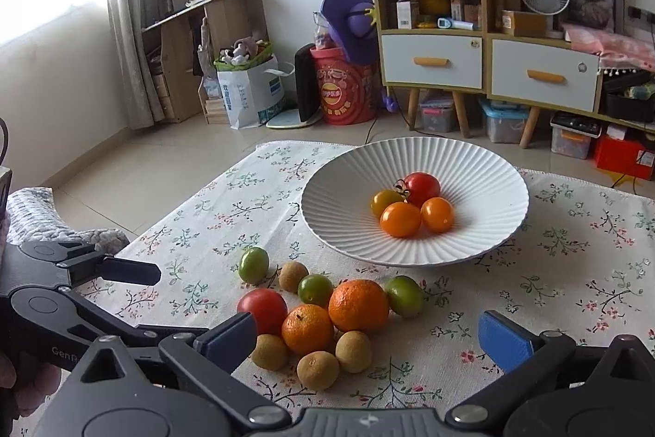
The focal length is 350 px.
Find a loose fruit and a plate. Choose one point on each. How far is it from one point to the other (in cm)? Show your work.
Loose fruit: at (323, 313), depth ≈ 23.0 cm
Plate: at (486, 196), depth ≈ 31.0 cm
Gap across the image ≈ 16.8 cm
Depth gap = 31.0 - 23.0 = 8.0 cm
Total distance = √(gap across the image² + depth gap²) = √(16.8² + 8.0²) = 18.6 cm
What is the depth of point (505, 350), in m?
0.105
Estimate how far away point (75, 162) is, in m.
1.542
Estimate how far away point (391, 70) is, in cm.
112.8
